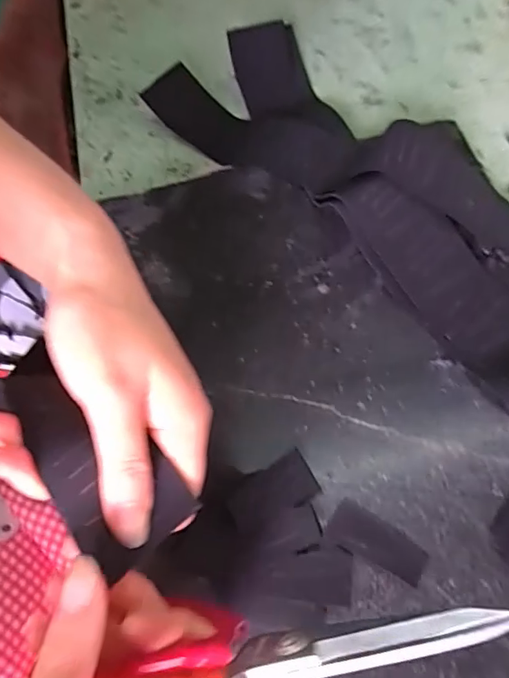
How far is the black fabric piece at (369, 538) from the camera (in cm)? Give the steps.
Edge pixels: (331, 516), (424, 571)
Physical span ≈ 5.4 cm
Apparent span = √((424 - 331)² + (571 - 516)²) = 108 px
Focal length ≈ 500 px
Distance = focal length · physical span / apparent span = 500 · 5.4 / 108 = 25.0 cm
